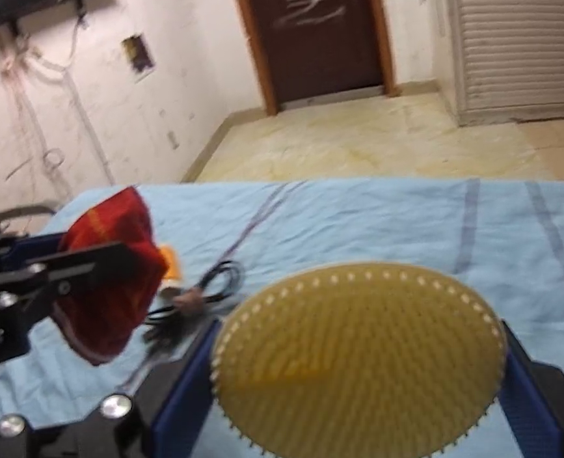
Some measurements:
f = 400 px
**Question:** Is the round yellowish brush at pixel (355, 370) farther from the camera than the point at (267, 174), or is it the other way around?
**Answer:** The point at (267, 174)

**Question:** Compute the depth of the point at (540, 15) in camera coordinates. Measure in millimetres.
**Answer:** 1455 millimetres

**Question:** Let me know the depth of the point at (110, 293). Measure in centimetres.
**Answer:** 16.8 centimetres

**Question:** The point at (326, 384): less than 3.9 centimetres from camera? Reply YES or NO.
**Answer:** NO

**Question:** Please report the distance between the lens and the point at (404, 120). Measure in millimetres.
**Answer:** 2139 millimetres

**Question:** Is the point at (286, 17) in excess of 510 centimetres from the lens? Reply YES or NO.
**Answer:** NO

